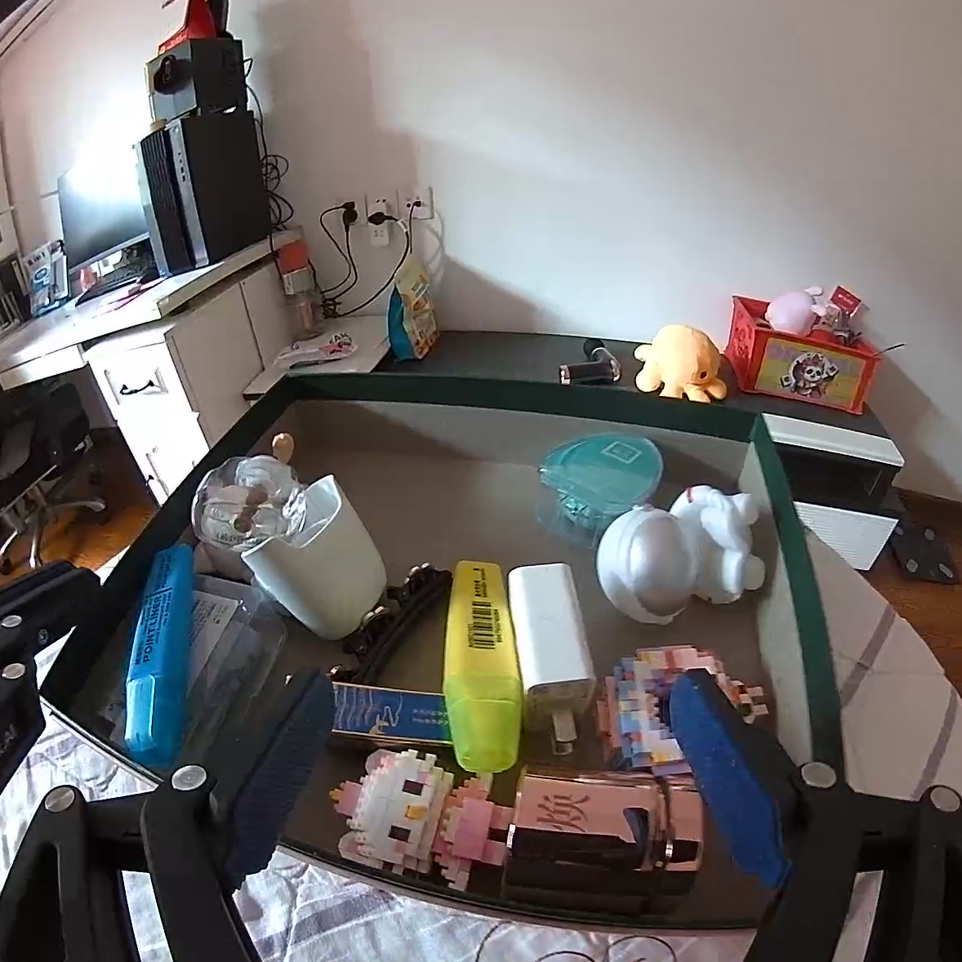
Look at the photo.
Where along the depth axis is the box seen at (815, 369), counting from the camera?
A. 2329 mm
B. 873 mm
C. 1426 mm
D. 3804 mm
B.
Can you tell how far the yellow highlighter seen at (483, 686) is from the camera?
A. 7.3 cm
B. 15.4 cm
B.
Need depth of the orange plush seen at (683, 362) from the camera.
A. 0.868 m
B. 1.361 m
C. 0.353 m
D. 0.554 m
A.
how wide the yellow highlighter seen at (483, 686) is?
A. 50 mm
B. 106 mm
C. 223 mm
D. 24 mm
D.
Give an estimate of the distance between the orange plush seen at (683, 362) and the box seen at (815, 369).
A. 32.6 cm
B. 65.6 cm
A.
